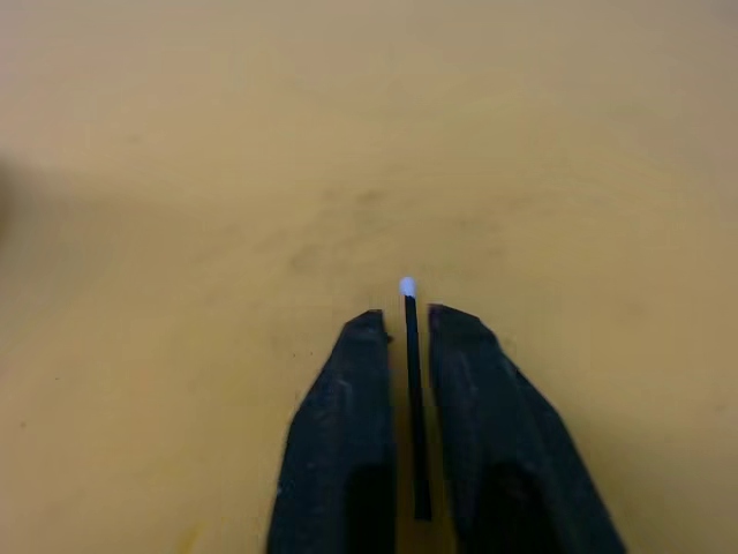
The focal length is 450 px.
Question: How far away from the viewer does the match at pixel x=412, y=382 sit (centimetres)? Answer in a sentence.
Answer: Its depth is about 9.6 centimeters.

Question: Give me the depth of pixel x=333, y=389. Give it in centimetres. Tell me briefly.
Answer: About 7.2 centimeters.

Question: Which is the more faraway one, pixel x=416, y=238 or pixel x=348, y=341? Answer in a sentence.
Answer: Pixel x=416, y=238 sits farther back.

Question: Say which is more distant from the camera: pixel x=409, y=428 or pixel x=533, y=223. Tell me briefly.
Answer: Pixel x=533, y=223, I'd say.

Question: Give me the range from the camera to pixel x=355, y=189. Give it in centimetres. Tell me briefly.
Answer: Roughly 15.0 centimeters from the viewpoint.

